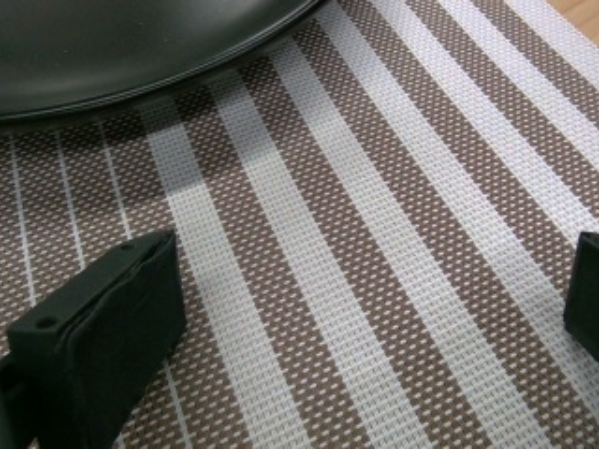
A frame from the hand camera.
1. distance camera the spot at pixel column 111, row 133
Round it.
Roughly 13 cm.
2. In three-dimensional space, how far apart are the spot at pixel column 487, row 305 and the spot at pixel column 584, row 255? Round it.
I get 3 cm.
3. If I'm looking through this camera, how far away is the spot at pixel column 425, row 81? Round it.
The spot at pixel column 425, row 81 sits about 13 cm away.
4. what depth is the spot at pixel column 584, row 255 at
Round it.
Around 7 cm.
